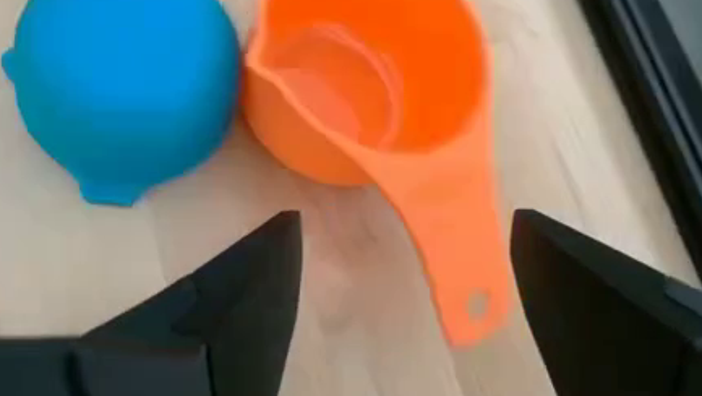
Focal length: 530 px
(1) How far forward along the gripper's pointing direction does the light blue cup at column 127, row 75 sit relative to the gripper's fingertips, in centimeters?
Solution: Close to 5 cm.
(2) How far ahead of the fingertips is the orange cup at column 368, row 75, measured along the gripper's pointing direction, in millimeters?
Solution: I'd say 121 mm.
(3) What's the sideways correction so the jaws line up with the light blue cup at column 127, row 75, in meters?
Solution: For the light blue cup at column 127, row 75: 0.08 m left.
